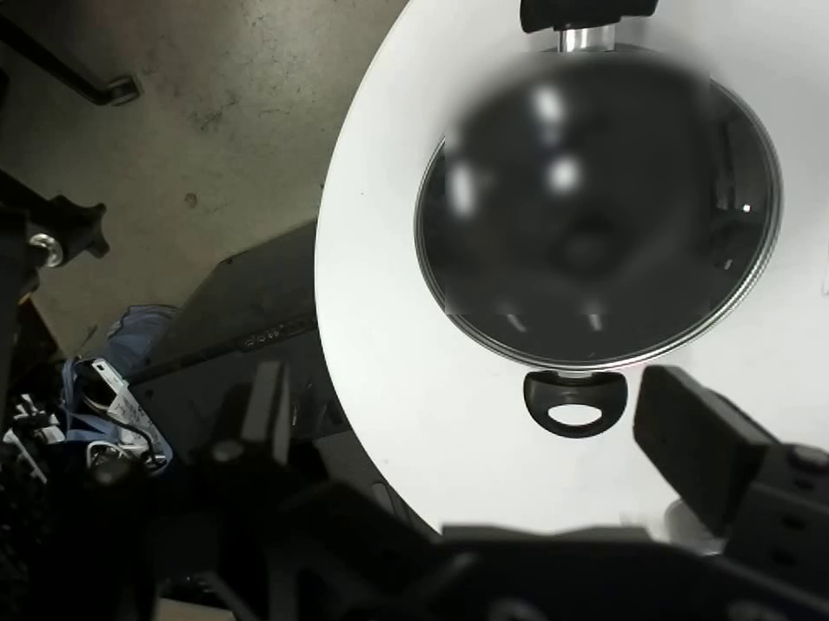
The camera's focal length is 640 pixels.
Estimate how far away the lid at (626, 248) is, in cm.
48.2
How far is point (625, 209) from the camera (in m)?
0.47
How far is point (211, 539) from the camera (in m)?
0.11
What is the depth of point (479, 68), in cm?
53.9
